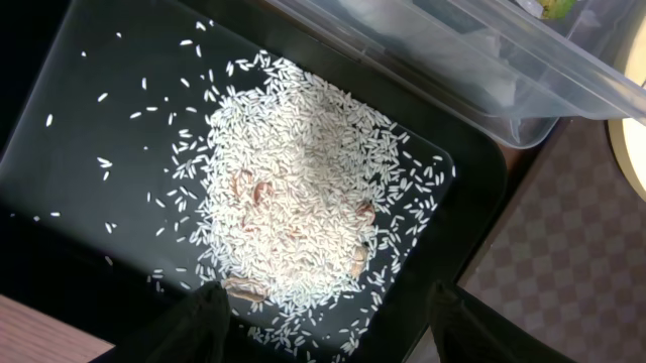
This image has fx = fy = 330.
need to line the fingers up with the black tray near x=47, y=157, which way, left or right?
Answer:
With respect to the fingers, the black tray near x=47, y=157 is located on the left.
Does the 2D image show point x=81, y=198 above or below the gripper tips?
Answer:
Point x=81, y=198 appears above the gripper tips in the 2D image.
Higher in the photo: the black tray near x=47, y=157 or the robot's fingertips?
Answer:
In the photo, the black tray near x=47, y=157 appears higher than the robot's fingertips.
